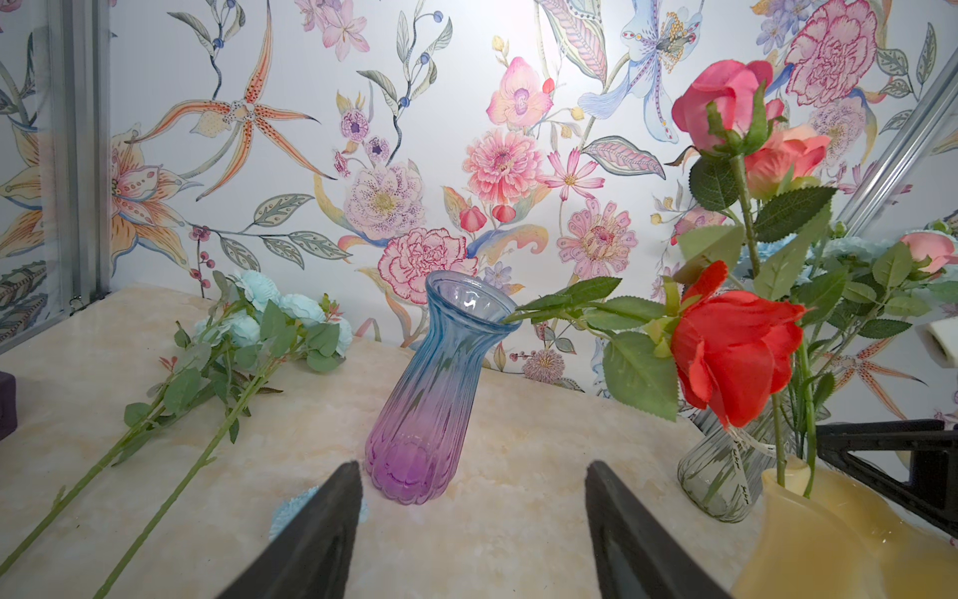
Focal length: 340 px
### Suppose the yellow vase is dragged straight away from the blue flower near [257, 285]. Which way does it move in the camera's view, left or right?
right

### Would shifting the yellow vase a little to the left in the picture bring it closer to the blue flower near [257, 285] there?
yes

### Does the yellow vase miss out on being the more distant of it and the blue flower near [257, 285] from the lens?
yes

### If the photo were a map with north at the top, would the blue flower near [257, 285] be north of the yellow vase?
yes

